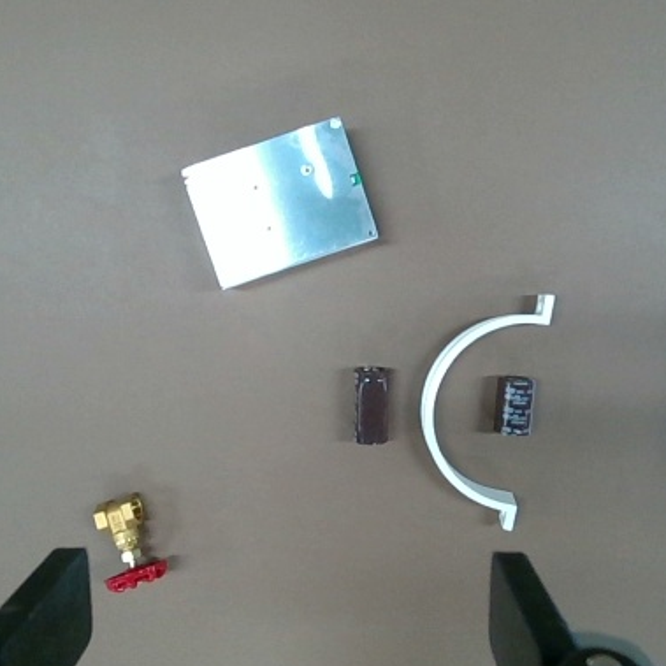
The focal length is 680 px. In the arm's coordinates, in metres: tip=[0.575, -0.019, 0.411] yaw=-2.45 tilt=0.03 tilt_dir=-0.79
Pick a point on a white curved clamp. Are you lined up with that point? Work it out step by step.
White curved clamp: at (489, 498)
Going straight down, the gripper lands at: (322, 374)
Error right in the picture ≈ 0.137 m
Error up in the picture ≈ -0.103 m
Picture right, in the arm's axes = (cos(yaw), sin(yaw)) = (cos(-2.45), sin(-2.45)) = (-0.770, -0.638)
Picture up, in the arm's axes = (-sin(yaw), cos(yaw)) = (0.638, -0.770)
Move = error right × picture right + error up × picture up = 0.137 × (-0.770, -0.638) + (-0.103) × (0.638, -0.770) = (-0.171, -0.008) m
Goal = tip + move = (0.575, -0.019) + (-0.171, -0.008) = (0.404, -0.027) m
Distance to move = √((-0.171)² + (-0.008)²) = 0.171 m
Lined up (within 0.02 m)? 0.171 ≥ 0.02, so no
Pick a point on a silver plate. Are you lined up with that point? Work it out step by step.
Silver plate: at (282, 204)
Going straight down, the gripper lands at: (322, 374)
Error right in the picture ≈ -0.028 m
Error up in the picture ≈ 0.137 m
Picture right, in the arm's axes = (cos(yaw), sin(yaw)) = (cos(-2.45), sin(-2.45)) = (-0.770, -0.638)
Picture up, in the arm's axes = (-sin(yaw), cos(yaw)) = (0.638, -0.770)
Move = error right × picture right + error up × picture up = -0.028 × (-0.770, -0.638) + 0.137 × (0.638, -0.770) = (0.109, -0.088) m
Goal = tip + move = (0.575, -0.019) + (0.109, -0.088) = (0.684, -0.107) m
Distance to move = √(0.109² + (-0.088)²) = 0.140 m
Lined up (within 0.02 m)? 0.140 ≥ 0.02, so no
